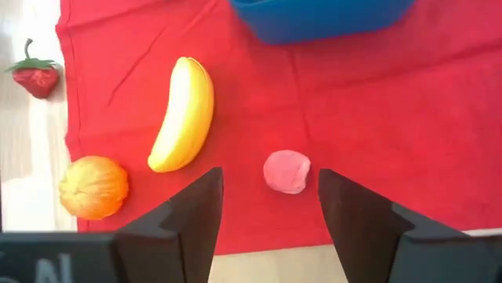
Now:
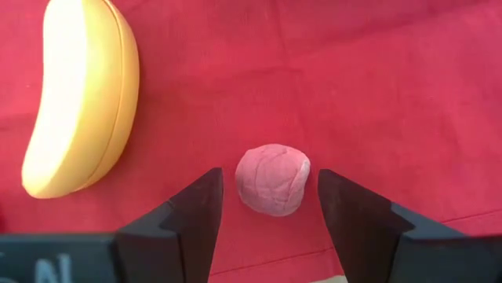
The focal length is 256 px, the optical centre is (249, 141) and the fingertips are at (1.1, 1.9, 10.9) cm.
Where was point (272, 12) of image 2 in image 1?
[293, 68]
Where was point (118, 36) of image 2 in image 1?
[204, 86]
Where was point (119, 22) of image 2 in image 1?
[206, 78]
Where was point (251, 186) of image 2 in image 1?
[272, 174]
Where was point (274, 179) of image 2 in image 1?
[286, 170]
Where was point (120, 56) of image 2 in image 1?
[205, 97]
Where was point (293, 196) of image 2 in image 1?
[297, 182]
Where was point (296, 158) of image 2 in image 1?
[300, 159]
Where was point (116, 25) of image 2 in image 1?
[204, 80]
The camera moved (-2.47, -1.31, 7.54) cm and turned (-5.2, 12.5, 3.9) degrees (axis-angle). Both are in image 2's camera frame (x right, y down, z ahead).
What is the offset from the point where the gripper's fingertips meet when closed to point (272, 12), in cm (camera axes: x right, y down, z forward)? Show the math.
In image 1: (293, 68)
Lens distortion: small
Corrected for the turn = (293, 68) rotated by (5.2, -12.5, -3.9) degrees = (231, 42)
Shift in x = 231 - 272 = -41 px
Pixels from centre = 231 - 249 = -18 px
Depth = (focal length * move right - pixels from centre * move ahead) / shift = (256 * (-2.47) - (-18) * 7.54) / (-41) = (-632.32 - (-135.72)) / (-41) = -496.6 / (-41) = 12.1 cm
Right of the camera = (x - centre x) * depth / focal length = (272 - 249) * 12.1 / 256 = 1.1 cm
Down from the camera = (y - centre y) * depth / focal length = (12 - 141) * 12.1 / 256 = -6.1 cm
From the fingertips = (right, down, depth) - fingertips = (1.1, -6.1, 12.1) - (1.1, 1.9, 10.9) = (0.0, -8.0, 1.2) cm
Would the fingertips close on that exact spot? no
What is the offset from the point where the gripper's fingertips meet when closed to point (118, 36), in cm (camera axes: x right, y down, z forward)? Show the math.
In image 1: (204, 86)
Lens distortion: small
Corrected for the turn = (204, 86) rotated by (5.2, -12.5, -3.9) degrees = (136, 62)
Shift in y = 62 - 36 = 26 px
Pixels from centre = 62 - 141 = -79 px
Depth = (focal length * move down - pixels from centre * move ahead) / shift = (256 * (-1.31) - (-79) * 7.54) / 26 = (-335.36 - (-595.66)) / 26 = 260.3 / 26 = 10.0 cm
Right of the camera = (x - centre x) * depth / focal length = (118 - 249) * 10.0 / 256 = -5.1 cm
Down from the camera = (y - centre y) * depth / focal length = (36 - 141) * 10.0 / 256 = -4.1 cm
From the fingertips = (right, down, depth) - fingertips = (-5.1, -4.1, 10.0) - (1.1, 1.9, 10.9) = (-6.2, -6.0, -0.9) cm
Would the fingertips close on that exact spot? no
